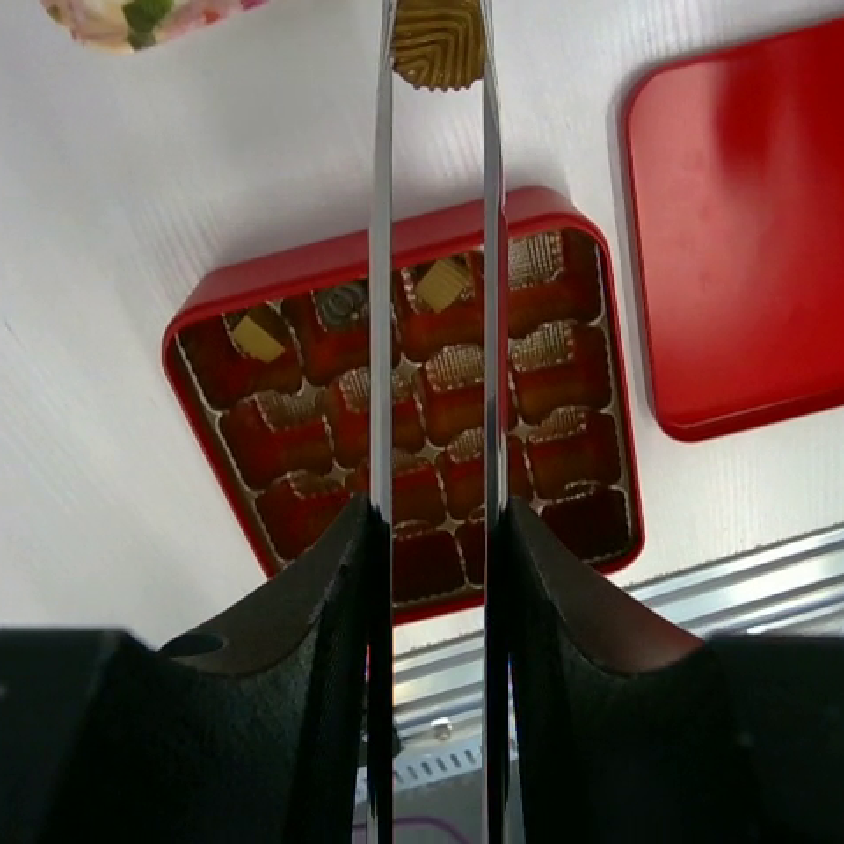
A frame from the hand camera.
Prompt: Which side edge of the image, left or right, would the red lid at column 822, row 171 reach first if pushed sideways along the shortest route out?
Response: right

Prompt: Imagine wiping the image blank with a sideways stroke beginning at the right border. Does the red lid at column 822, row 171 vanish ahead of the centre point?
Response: yes

